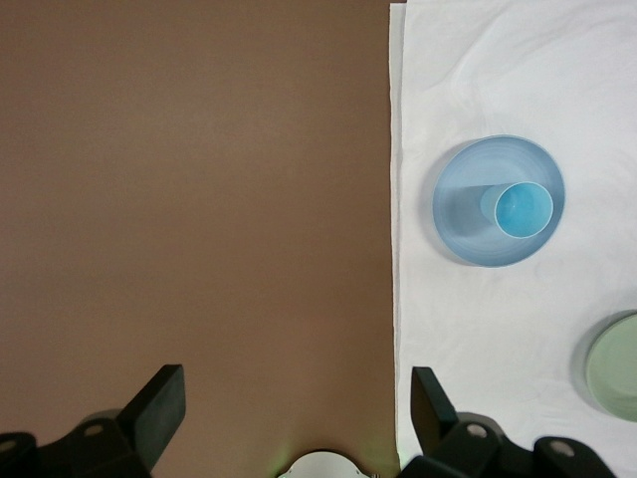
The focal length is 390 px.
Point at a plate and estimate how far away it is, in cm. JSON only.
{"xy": [463, 213], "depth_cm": 59.6}
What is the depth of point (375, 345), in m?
0.655
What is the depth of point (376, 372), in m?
0.665
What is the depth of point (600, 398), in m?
0.639
